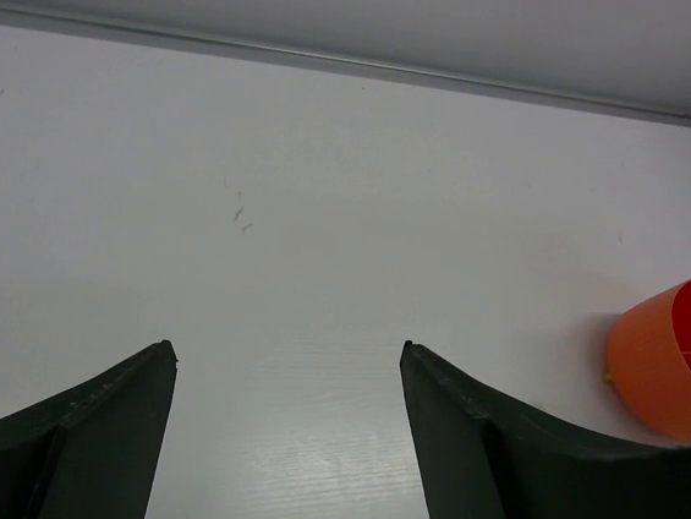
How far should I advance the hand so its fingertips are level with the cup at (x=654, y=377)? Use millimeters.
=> 137 millimetres along the approach axis.
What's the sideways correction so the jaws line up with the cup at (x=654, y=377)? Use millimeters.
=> My estimate is 325 millimetres to the right.
